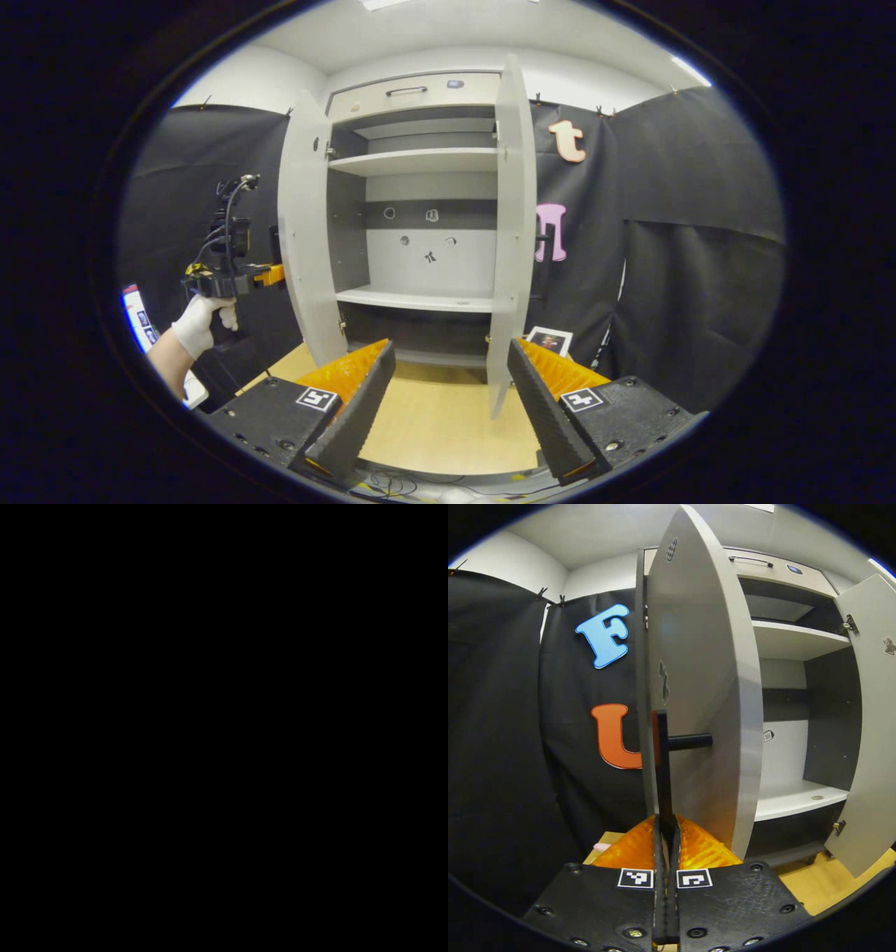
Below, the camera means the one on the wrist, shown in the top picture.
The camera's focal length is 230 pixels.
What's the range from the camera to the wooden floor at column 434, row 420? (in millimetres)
Its depth is about 369mm.
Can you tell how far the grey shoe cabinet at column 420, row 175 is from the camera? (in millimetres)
Somewhere near 532mm.
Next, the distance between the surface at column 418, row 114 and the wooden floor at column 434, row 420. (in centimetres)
My estimate is 73.3cm.
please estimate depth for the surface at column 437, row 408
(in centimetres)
40.7cm, roughly.
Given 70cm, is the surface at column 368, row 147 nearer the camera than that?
Yes
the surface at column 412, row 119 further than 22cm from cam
Yes
